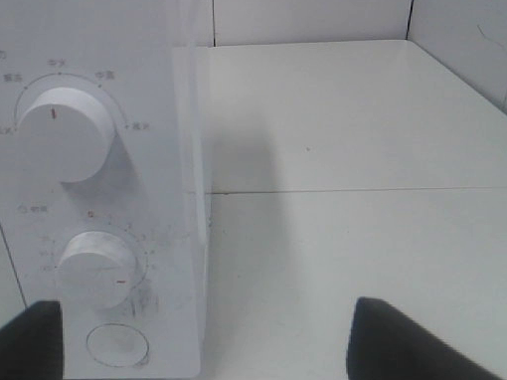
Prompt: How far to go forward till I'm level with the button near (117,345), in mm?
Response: 139 mm.

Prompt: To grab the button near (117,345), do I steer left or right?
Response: Left.

